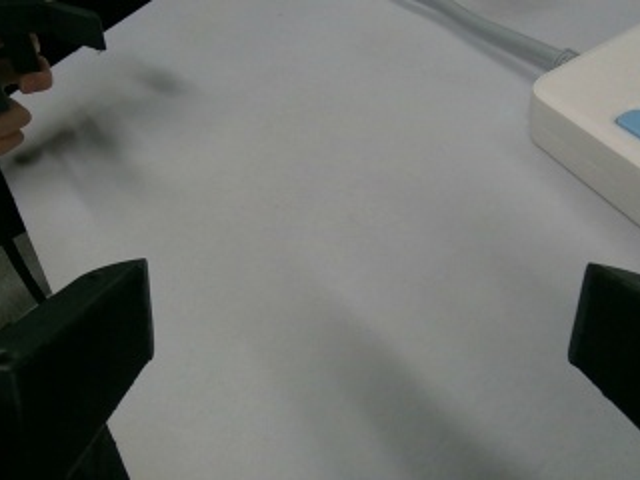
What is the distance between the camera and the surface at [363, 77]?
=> Roughly 28.9 cm
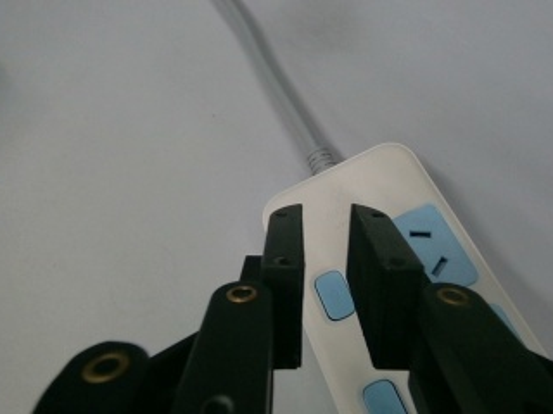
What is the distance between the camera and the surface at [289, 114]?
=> Roughly 20.9 cm
